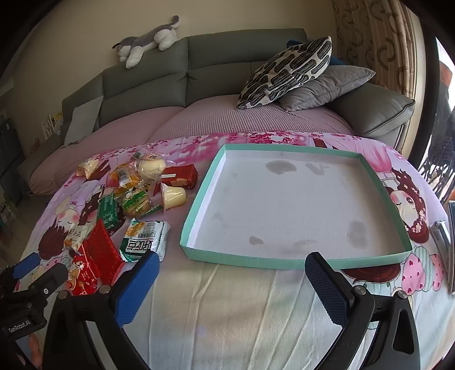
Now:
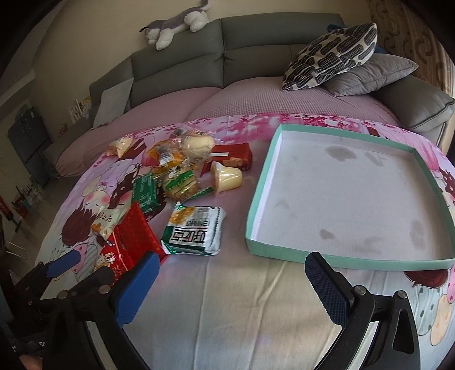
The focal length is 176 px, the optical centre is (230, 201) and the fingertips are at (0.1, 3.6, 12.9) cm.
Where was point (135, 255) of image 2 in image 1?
[100, 263]
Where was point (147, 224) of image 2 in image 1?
[109, 237]
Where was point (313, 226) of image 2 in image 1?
[243, 234]
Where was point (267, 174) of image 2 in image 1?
[206, 191]
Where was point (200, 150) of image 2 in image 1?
[152, 173]
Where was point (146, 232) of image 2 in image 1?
[108, 244]
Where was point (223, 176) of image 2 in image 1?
[169, 194]
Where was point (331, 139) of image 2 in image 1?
[273, 154]
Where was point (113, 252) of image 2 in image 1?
[82, 261]
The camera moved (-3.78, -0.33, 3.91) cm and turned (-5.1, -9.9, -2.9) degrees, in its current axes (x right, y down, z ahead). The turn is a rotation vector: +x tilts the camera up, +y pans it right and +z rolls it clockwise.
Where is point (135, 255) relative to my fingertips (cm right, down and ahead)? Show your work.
Match in image 1: (100, 263)
Lens distortion: too large to triangulate
Estimated depth: about 18.0 cm
Right of the camera: about -11.4 cm
Down from the camera: about 6.5 cm
From the fingertips = (right, down, depth) - fingertips = (-11.4, 6.5, 18.0) - (0.1, 3.6, 12.9) = (-11.5, 2.9, 5.1) cm
Between the fingers? no
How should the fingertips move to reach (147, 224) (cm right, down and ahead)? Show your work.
Match in image 1: (109, 237)
Lens distortion: too large to triangulate
Estimated depth: about 19.9 cm
Right of the camera: about -10.4 cm
Down from the camera: about 2.9 cm
From the fingertips = (right, down, depth) - fingertips = (-10.4, 2.9, 19.9) - (0.1, 3.6, 12.9) = (-10.5, -0.7, 7.0) cm
Between the fingers? no
